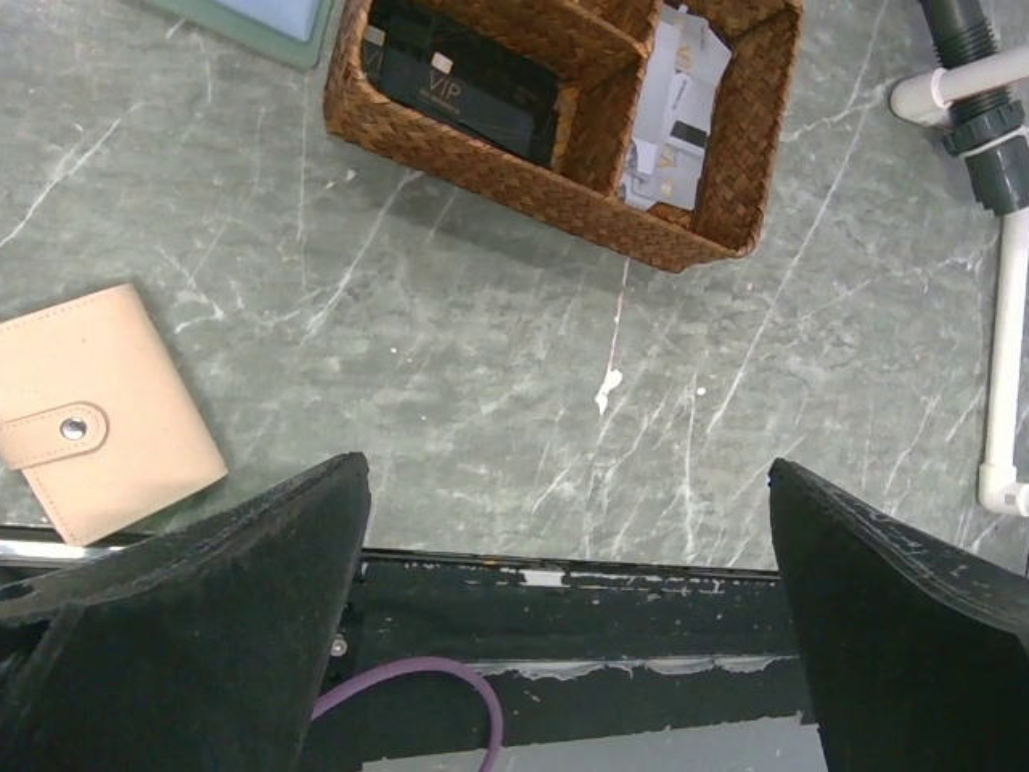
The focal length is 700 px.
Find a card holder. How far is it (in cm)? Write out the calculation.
Pixel: (68, 377)
Edge pixels: (35, 312), (141, 517)
Size in the image = sqrt((141 - 35)^2 + (517 - 312)^2) = 231 px
Physical size: about 10.4 cm
Distance = focal length * physical size / size in the image = 700 * 10.4 / 231 = 31.5 cm
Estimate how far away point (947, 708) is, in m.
0.074
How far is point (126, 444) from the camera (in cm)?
32.5
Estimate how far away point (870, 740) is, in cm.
9.5
